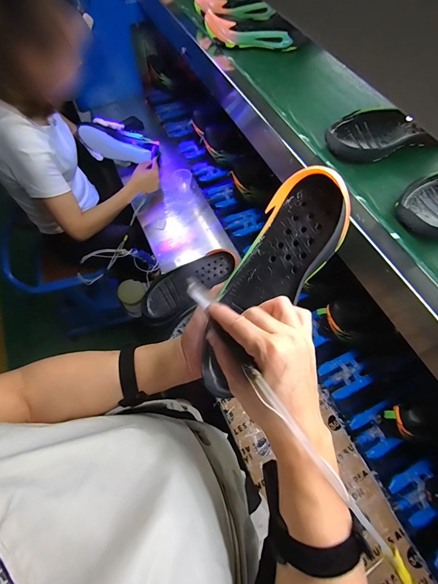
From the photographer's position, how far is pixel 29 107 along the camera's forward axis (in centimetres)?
72.0

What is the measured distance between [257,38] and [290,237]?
2.148ft

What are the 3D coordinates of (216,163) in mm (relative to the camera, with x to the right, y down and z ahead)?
(-8, -489, 1122)

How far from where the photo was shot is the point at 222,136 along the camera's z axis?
41.12 inches

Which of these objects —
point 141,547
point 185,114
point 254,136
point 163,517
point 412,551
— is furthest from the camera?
point 185,114

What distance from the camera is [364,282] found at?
893mm

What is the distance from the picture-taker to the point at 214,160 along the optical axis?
44.16 inches

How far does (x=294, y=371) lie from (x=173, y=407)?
31.2 centimetres

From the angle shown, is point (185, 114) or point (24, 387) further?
point (185, 114)

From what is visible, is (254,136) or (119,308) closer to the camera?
(254,136)

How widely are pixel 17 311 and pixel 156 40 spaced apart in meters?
1.511

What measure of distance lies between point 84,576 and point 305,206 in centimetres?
37.5

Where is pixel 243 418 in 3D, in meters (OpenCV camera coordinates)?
(0.059, 0.300, 0.698)

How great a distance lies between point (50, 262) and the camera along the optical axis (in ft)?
4.274

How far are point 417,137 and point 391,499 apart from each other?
2.529ft

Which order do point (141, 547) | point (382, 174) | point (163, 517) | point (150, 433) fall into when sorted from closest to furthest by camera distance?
point (141, 547), point (163, 517), point (150, 433), point (382, 174)

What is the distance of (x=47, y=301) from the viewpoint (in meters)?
1.715

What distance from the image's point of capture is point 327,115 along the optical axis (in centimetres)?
63.6

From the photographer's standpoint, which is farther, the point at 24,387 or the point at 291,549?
the point at 24,387

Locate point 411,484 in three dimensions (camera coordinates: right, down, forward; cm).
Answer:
(45.4, 45.3, 69.7)

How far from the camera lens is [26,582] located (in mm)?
164

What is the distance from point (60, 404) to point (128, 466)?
151 mm

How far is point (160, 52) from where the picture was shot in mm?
1222
